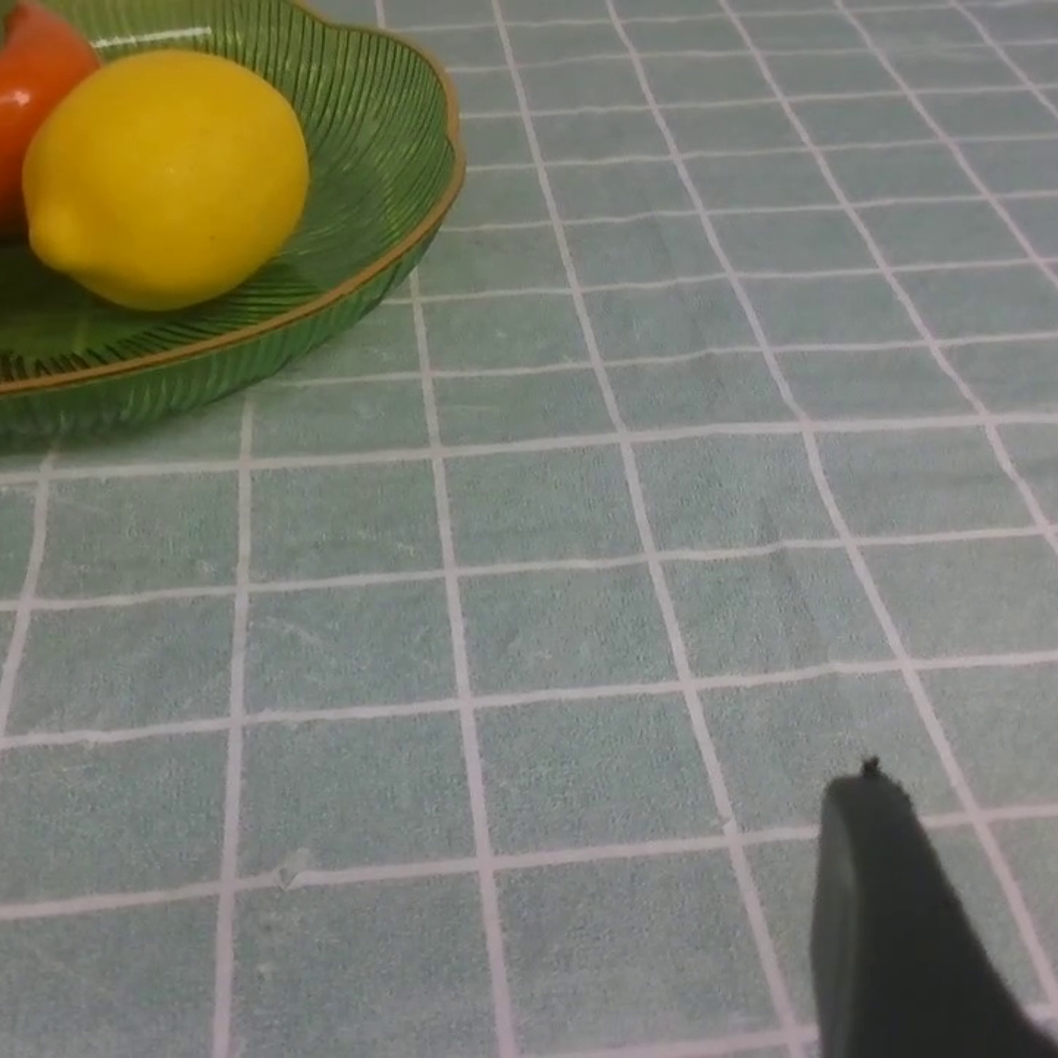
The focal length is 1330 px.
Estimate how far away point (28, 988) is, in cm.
23.5
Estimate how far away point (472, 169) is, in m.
0.462
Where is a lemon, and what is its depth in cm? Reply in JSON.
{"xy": [165, 159], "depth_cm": 35.8}
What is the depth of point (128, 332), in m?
0.385
